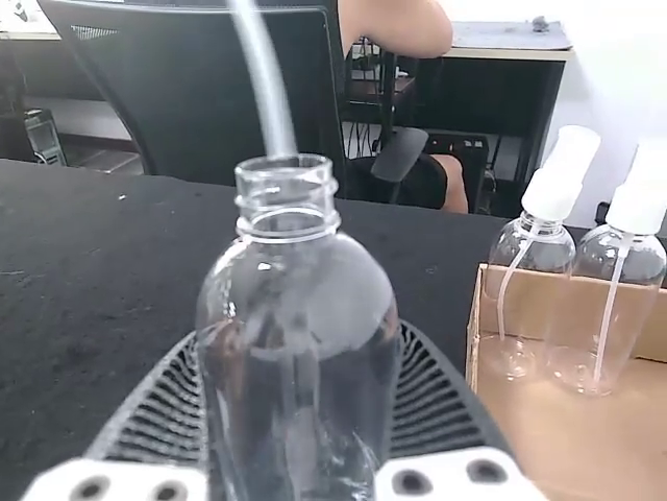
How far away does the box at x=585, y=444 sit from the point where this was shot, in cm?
24.1 centimetres.
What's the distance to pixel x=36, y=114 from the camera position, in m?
Roughly 1.836 metres.
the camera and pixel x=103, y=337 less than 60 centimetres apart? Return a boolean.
True
